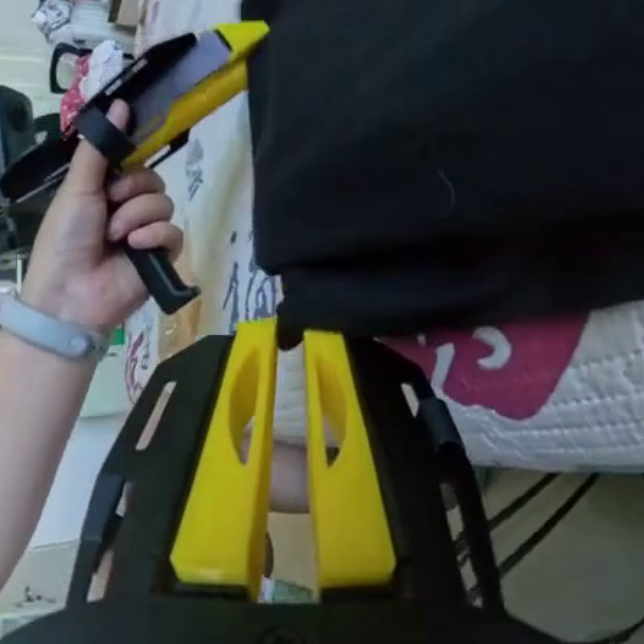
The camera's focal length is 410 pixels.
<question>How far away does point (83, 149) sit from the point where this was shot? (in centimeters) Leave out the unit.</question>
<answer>18.6</answer>
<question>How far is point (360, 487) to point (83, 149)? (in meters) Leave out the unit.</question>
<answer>0.217</answer>
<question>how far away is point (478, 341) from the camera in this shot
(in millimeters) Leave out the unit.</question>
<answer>130</answer>
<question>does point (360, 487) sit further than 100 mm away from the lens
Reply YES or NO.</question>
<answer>NO</answer>
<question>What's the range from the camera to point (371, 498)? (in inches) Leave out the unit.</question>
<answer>2.7</answer>
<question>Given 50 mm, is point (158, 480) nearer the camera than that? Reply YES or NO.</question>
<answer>NO</answer>
